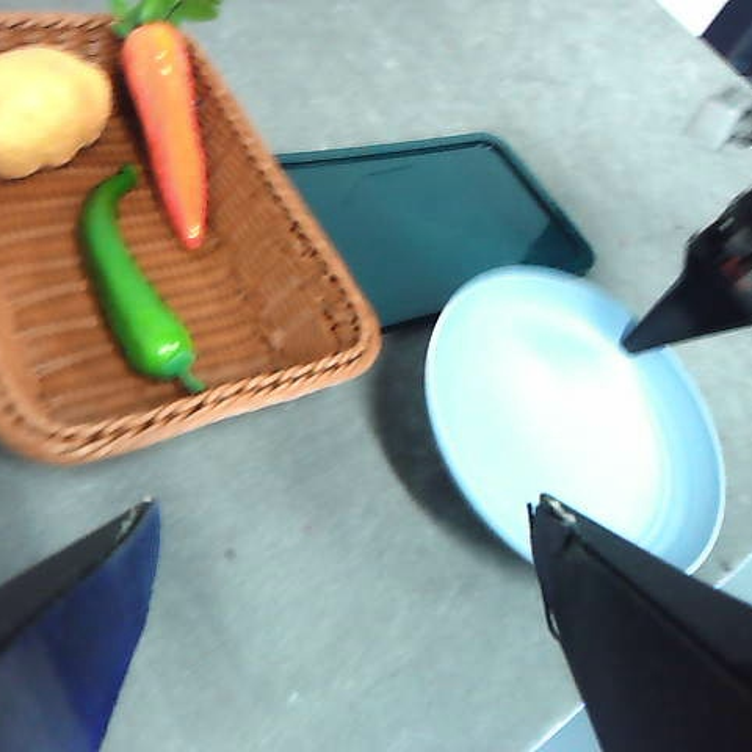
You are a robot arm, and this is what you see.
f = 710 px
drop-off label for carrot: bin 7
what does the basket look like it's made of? woven wicker or wicker-look plastic
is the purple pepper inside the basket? There's a pepper in the basket, but it's green, not purple.
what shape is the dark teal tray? It's a rectangle with rounded corners.
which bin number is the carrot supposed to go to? The carrot goes to bin 7.
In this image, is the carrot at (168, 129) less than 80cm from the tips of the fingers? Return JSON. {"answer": true}
